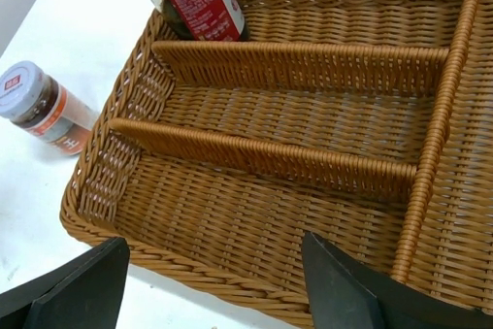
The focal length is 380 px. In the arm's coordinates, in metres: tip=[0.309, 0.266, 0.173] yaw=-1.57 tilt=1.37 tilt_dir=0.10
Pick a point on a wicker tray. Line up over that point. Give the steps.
Wicker tray: pixel (312, 125)
Going straight down, the gripper lands at: (282, 291)
Error right in the image: about 0.023 m
Error up in the image: about 0.144 m
Image right, in the arm's axes = (cos(yaw), sin(yaw)) = (cos(-1.57), sin(-1.57)) = (0.001, -1.000)
Image up, in the arm's axes = (-sin(yaw), cos(yaw)) = (1.000, 0.001)
Move = error right * image right + error up * image up = 0.023 * (0.001, -1.000) + 0.144 * (1.000, 0.001) = (0.144, -0.023) m
Target = tip + move = (0.309, 0.266) + (0.144, -0.023) = (0.453, 0.243) m
Distance to move = sqrt(0.144^2 + (-0.023)^2) = 0.146 m
Lined up before moving (within 0.02 m)? 0.146 >= 0.02, so no
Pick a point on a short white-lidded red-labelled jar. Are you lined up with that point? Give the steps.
Short white-lidded red-labelled jar: pixel (27, 96)
Going straight down, the gripper lands at: (282, 291)
Error right in the image: about -0.223 m
Error up in the image: about 0.197 m
Image right, in the arm's axes = (cos(yaw), sin(yaw)) = (cos(-1.57), sin(-1.57)) = (0.001, -1.000)
Image up, in the arm's axes = (-sin(yaw), cos(yaw)) = (1.000, 0.001)
Move = error right * image right + error up * image up = -0.223 * (0.001, -1.000) + 0.197 * (1.000, 0.001) = (0.197, 0.223) m
Target = tip + move = (0.309, 0.266) + (0.197, 0.223) = (0.506, 0.489) m
Distance to move = sqrt(0.197^2 + 0.223^2) = 0.298 m
Lined up (within 0.02 m)? 0.298 >= 0.02, so no
